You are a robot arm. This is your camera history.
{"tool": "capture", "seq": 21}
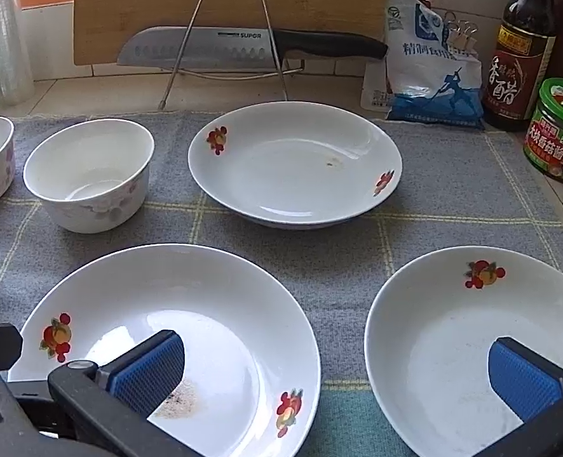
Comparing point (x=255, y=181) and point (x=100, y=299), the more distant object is point (x=255, y=181).
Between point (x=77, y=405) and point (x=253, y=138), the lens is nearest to point (x=77, y=405).
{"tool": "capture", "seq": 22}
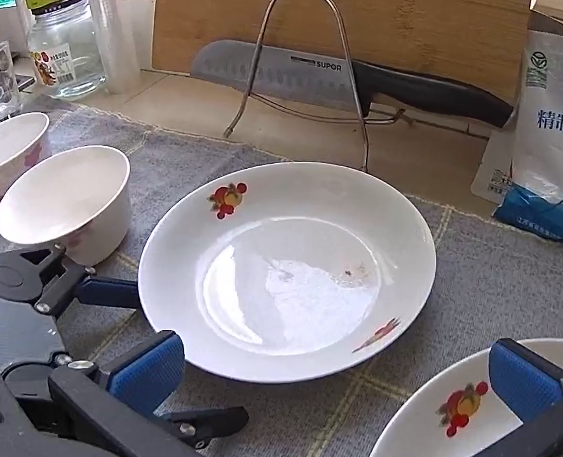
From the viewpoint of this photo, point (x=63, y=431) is 81 millimeters away.
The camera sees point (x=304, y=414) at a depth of 240 millimeters.
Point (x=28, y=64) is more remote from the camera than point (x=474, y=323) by 455 millimeters.
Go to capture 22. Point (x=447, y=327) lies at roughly 270 millimeters from the camera.
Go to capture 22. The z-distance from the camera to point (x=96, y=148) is 362 millimeters.
